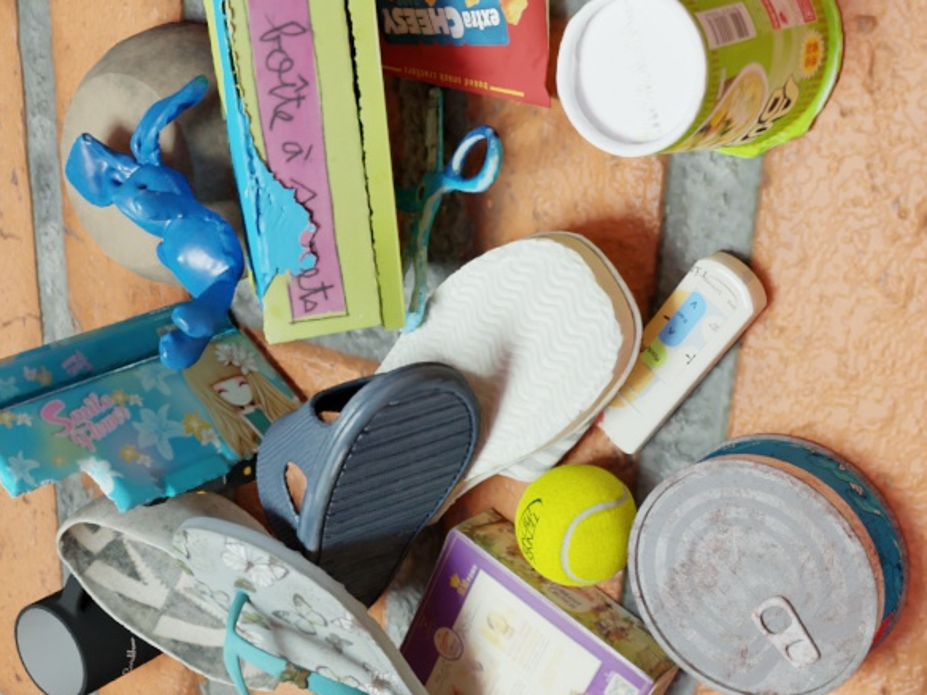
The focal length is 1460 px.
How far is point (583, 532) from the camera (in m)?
0.75
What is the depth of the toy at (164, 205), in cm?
79.4
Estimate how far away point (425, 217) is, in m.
0.77
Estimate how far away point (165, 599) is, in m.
0.93
